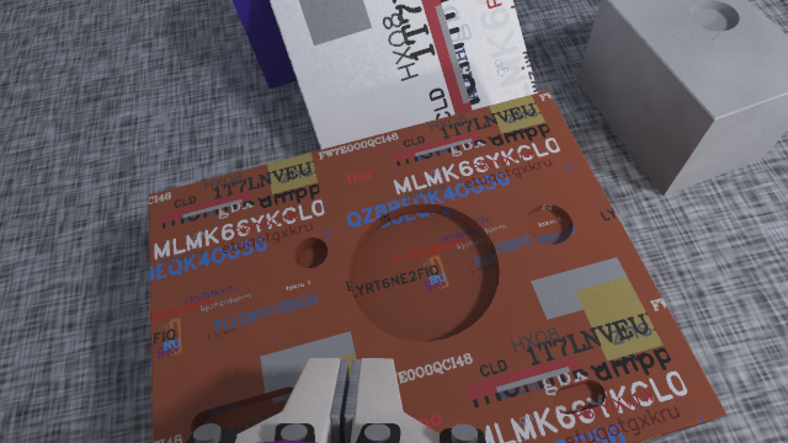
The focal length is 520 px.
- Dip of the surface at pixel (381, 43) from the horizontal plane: 39°
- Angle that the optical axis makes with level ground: 60°
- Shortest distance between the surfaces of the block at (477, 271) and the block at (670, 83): 4 cm
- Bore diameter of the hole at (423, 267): 5 cm
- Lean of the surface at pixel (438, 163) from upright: 90°
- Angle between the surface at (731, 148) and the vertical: 0°
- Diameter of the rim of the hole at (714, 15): 2 cm
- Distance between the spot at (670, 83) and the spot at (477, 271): 11 cm
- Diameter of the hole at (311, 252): 1 cm
